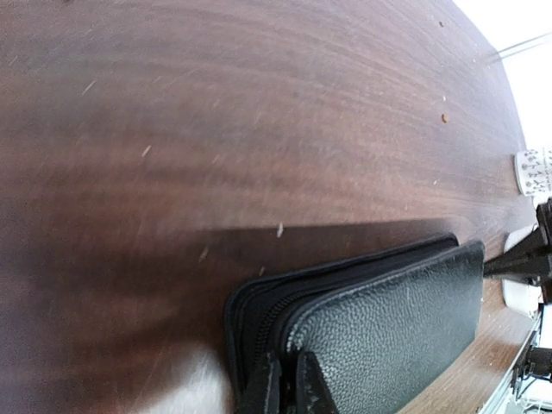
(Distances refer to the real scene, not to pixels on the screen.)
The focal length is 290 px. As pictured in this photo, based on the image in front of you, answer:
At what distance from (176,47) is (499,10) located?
734 millimetres

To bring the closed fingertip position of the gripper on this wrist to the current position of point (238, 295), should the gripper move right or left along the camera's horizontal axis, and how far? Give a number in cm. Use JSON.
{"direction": "left", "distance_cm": 2.1}

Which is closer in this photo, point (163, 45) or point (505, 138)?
point (163, 45)

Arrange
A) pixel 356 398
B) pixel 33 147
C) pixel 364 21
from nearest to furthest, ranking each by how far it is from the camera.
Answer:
pixel 33 147 → pixel 356 398 → pixel 364 21

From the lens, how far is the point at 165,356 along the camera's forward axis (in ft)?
0.345

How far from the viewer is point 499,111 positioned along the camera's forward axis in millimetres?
412

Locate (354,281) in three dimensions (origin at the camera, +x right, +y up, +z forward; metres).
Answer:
(0.031, -0.029, 0.121)

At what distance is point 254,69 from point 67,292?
138 mm

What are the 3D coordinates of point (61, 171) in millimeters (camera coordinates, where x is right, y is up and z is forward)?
(-87, 17, 90)

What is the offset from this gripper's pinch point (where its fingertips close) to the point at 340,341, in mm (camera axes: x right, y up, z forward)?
(21, 3, 13)

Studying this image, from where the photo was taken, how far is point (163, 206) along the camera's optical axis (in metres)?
0.112

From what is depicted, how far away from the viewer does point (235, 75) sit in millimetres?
135

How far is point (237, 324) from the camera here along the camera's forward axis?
0.376 ft

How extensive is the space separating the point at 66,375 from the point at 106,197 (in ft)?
0.247

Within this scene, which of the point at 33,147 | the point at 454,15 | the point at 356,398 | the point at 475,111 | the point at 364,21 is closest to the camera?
the point at 33,147

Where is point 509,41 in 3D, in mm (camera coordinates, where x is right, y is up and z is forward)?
(622, 478, 531)

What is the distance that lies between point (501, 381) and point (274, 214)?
1.649 feet

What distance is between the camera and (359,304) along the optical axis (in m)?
0.113

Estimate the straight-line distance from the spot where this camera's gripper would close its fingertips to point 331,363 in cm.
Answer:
2.2

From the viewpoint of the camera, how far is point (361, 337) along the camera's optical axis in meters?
0.114

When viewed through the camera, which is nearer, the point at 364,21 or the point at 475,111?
the point at 364,21

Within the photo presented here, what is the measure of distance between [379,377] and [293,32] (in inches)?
7.99

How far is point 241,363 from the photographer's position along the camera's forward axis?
4.37 inches

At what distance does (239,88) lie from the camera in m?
0.136

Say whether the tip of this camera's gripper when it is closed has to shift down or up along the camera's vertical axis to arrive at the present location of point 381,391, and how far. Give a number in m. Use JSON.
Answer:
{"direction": "down", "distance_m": 0.036}

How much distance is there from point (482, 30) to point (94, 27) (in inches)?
30.86

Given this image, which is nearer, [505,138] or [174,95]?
[174,95]
